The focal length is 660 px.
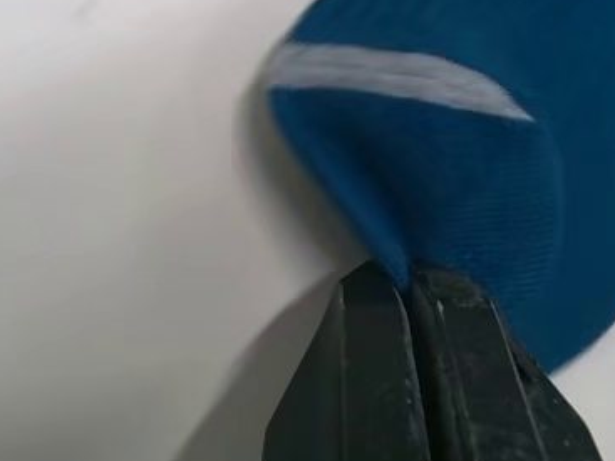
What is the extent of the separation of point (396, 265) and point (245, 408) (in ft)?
0.092

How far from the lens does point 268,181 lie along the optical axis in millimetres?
100

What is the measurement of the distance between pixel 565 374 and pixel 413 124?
0.151 ft

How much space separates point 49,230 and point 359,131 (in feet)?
0.147

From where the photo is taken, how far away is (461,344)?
0.228 ft

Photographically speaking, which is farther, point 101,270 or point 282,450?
point 101,270

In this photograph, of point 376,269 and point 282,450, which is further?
point 376,269

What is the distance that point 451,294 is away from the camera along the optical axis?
79mm

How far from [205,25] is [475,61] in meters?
0.045

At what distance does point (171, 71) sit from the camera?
4.13 inches

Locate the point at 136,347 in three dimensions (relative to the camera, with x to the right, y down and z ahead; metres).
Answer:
(-0.023, 0.016, 0.089)

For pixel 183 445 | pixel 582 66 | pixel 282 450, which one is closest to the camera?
pixel 282 450

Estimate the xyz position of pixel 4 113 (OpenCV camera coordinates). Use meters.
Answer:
(-0.043, -0.017, 0.096)

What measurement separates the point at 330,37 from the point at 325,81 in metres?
0.010

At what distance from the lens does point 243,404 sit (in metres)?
0.091

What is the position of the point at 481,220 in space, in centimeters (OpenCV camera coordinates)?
(2.6, -0.1, 9.6)

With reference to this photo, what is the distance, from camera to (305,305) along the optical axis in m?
0.097

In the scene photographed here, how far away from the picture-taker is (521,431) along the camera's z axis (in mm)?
61

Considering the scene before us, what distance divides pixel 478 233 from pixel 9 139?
0.068 m

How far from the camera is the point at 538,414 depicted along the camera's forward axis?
0.207 feet

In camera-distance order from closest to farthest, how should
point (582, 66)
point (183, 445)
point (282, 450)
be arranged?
point (282, 450)
point (183, 445)
point (582, 66)

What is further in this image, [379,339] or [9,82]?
[9,82]

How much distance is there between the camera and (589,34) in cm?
13.3
